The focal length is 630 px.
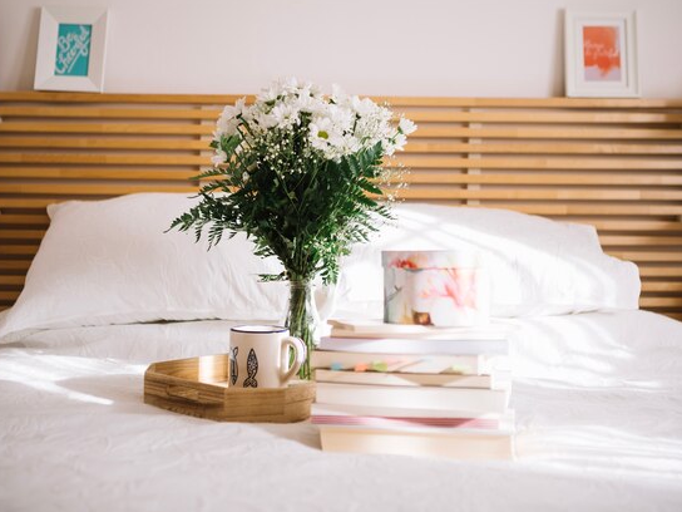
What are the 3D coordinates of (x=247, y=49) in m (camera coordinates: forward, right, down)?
(2.54, -0.38, -0.83)

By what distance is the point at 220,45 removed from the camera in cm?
254

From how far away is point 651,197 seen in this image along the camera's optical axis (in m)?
2.46

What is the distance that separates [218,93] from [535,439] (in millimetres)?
2023

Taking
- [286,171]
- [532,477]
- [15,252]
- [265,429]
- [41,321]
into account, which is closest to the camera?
[532,477]

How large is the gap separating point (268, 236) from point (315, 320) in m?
0.17

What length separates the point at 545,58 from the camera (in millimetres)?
2557

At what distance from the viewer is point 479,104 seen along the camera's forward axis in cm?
247

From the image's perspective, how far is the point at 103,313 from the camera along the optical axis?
1708 mm

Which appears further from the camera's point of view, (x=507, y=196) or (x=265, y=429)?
(x=507, y=196)

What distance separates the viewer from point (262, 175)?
1081 millimetres

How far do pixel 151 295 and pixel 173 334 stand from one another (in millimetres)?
205

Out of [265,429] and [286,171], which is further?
[286,171]

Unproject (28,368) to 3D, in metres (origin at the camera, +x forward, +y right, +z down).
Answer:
(1.33, -0.66, 0.24)

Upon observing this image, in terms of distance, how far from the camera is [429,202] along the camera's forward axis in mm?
2491

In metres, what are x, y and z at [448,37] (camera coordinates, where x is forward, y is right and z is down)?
(2.56, 0.43, -0.89)

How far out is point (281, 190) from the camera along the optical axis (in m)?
1.08

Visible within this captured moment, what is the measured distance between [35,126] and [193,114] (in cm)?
62

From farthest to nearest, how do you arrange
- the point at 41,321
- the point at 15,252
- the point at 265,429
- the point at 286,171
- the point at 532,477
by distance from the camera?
1. the point at 15,252
2. the point at 41,321
3. the point at 286,171
4. the point at 265,429
5. the point at 532,477

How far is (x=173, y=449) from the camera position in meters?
0.80

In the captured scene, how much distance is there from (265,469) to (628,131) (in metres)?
2.24

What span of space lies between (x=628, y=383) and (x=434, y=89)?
5.20 ft
